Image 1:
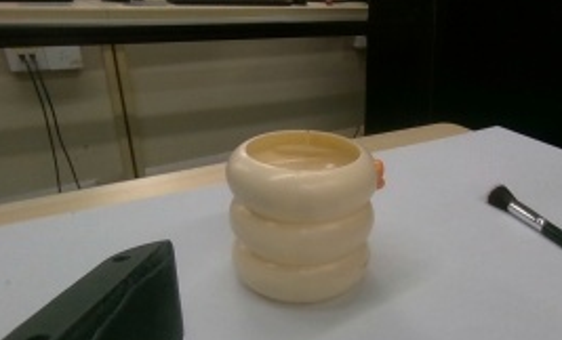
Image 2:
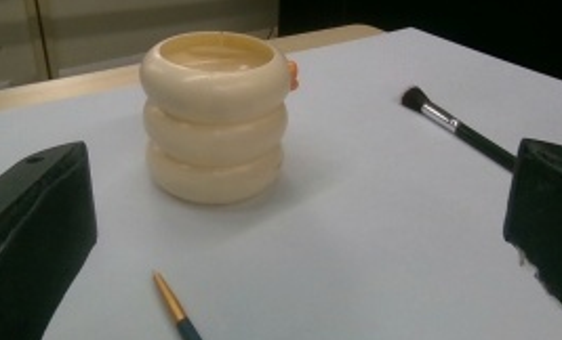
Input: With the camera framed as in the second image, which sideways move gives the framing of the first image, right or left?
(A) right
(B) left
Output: (B) left
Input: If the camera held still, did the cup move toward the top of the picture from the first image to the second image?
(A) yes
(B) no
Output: (A) yes
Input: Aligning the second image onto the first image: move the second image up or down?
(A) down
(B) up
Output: (A) down
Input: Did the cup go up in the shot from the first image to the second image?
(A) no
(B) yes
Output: (B) yes
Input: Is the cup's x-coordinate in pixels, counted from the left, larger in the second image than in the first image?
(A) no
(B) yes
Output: (A) no
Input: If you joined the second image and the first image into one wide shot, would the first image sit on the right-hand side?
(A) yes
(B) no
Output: (B) no
